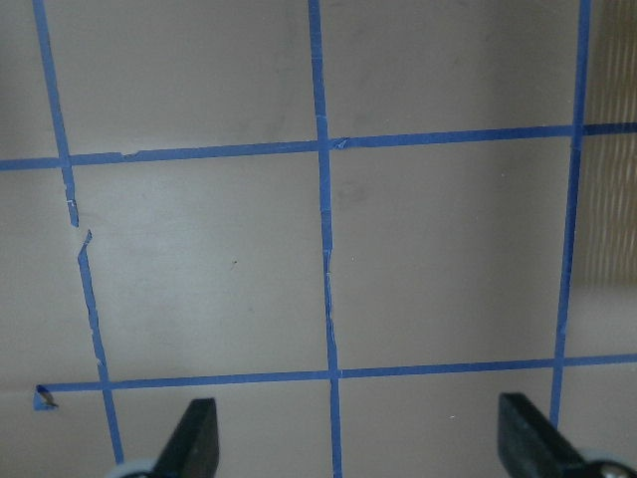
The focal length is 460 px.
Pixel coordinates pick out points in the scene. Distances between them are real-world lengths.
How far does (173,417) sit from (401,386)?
0.250 metres

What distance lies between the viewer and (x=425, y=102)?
0.424 metres

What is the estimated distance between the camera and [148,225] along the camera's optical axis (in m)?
0.453

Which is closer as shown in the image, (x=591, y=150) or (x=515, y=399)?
(x=515, y=399)

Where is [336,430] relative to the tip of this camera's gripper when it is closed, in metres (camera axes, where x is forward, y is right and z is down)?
(0.348, 0.006, 0.153)

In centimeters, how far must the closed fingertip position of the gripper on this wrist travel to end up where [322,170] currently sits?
30.5

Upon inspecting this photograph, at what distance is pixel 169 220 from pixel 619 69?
1.447 feet

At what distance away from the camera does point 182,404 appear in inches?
19.74

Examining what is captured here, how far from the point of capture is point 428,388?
49.6 centimetres

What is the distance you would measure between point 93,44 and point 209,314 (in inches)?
10.79

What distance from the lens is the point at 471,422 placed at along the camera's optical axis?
506 mm

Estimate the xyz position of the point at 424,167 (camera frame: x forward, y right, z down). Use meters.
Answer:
(0.439, 0.098, -0.067)

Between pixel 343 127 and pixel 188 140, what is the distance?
146 millimetres

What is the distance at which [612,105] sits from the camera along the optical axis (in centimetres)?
42.4

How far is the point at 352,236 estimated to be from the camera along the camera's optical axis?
0.455 metres

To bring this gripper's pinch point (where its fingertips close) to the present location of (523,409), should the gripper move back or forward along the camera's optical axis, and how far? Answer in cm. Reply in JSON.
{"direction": "back", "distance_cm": 2.9}

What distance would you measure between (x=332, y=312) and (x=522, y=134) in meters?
0.249

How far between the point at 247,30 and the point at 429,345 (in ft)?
1.158

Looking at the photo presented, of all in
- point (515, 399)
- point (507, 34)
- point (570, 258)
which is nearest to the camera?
point (515, 399)

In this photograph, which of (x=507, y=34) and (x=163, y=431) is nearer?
(x=507, y=34)

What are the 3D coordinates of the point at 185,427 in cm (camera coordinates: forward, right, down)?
(12.5, -3.6, 5.1)

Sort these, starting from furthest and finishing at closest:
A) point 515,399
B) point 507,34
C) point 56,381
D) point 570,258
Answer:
point 56,381 > point 570,258 > point 507,34 > point 515,399

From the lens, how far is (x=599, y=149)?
43.4 cm

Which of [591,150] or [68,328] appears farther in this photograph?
[68,328]

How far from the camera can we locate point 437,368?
490 mm

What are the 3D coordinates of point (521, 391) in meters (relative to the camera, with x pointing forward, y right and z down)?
(0.496, 0.215, 0.164)

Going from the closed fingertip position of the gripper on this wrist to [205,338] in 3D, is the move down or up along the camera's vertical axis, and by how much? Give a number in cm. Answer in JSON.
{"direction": "down", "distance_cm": 4.5}
